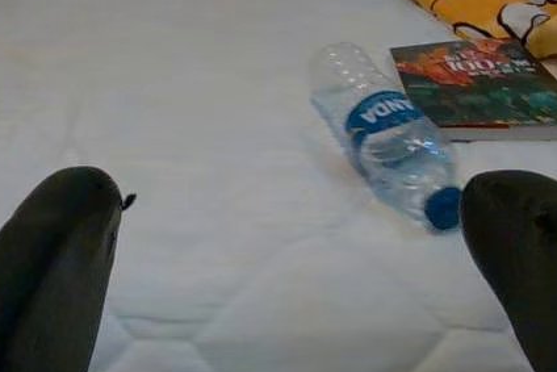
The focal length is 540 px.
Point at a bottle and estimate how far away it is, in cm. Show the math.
Position in the image: (386, 132)
Edge pixels: (353, 166), (422, 112)
Size in the image = √((422 - 353)² + (166 - 112)²) = 88 px
Actual size ≈ 6.6 cm
Distance from the camera = focal length · actual size / size in the image = 540 · 6.6 / 88 = 40.5 cm
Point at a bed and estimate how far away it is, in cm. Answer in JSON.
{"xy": [202, 161], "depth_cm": 44.8}
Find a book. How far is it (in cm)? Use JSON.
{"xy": [490, 88], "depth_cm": 49.0}
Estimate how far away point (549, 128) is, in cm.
42.6
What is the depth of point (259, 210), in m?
0.390
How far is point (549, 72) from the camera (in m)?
0.510
